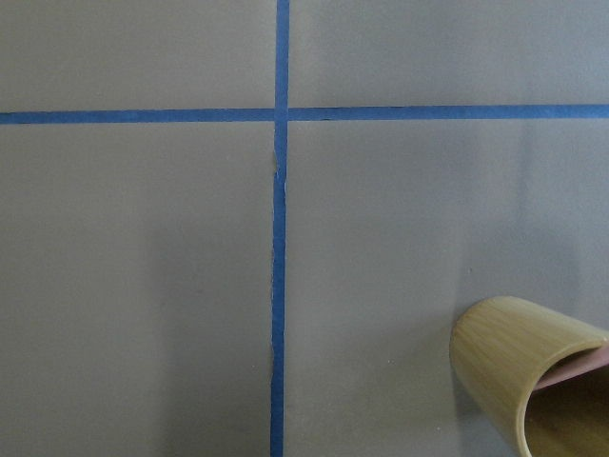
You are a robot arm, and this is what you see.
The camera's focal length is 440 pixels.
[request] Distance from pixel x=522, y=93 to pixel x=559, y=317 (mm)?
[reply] Looks like 170 mm.
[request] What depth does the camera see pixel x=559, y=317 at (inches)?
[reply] Roughly 10.1 in.
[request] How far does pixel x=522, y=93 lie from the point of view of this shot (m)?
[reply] Approximately 0.330 m.
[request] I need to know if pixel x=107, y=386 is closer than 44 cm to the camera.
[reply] yes
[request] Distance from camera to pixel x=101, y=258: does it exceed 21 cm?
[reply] yes
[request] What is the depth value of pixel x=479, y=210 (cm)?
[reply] 33.1 cm.
